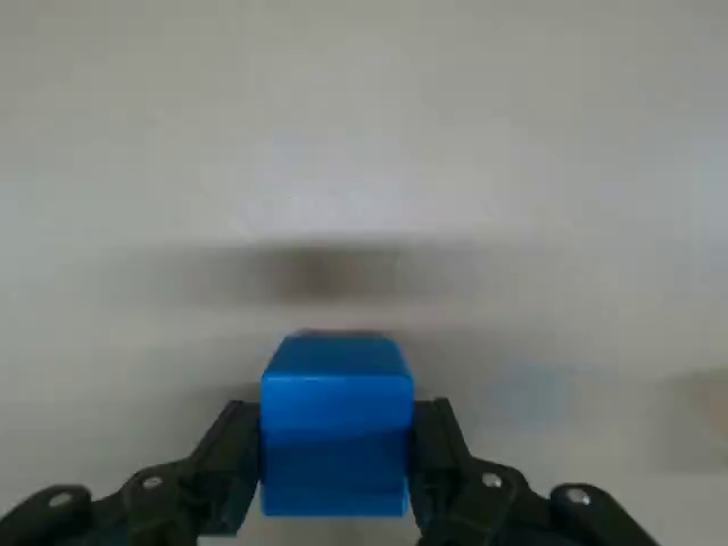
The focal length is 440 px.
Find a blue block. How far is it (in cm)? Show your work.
Pixel: (337, 391)
Opposite edges: (261, 424), (410, 424)
Apparent size = 410 - 261 = 149 px
Real size: about 4.3 cm
Depth = focal length * real size / apparent size = 440 * 4.3 / 149 = 12.7 cm
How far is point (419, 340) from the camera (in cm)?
21.4
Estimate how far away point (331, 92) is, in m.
0.200
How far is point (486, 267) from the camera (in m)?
0.213
